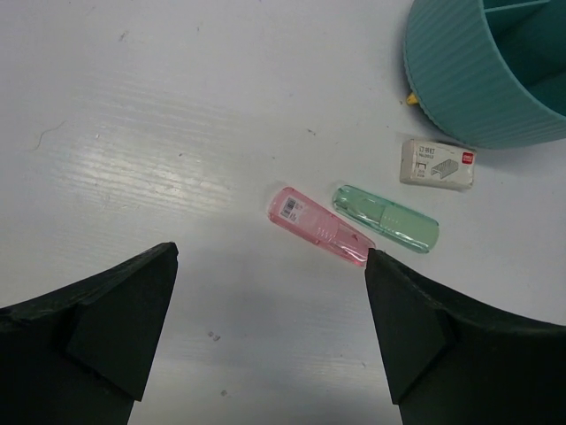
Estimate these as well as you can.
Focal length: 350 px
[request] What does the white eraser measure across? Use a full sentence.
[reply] To fit around the white eraser, the fingers should spread 3.2cm.
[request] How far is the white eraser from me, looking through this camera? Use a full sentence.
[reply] Judging by eye, the white eraser is 25.6cm from the camera.
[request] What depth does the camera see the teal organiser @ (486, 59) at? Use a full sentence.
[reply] The teal organiser @ (486, 59) has a depth from the camera of 18.3cm.
